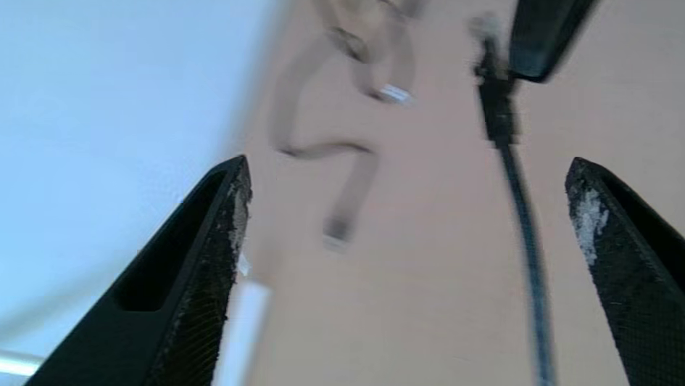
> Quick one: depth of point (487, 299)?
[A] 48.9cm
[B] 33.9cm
[B] 33.9cm
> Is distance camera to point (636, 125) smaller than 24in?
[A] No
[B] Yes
[B] Yes
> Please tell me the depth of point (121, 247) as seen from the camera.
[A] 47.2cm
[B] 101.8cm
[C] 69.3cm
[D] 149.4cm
[A] 47.2cm
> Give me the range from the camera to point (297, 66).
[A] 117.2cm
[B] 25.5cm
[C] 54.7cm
[C] 54.7cm
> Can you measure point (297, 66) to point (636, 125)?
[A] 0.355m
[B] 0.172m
[A] 0.355m
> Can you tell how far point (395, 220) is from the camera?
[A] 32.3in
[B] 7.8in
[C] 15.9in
[C] 15.9in
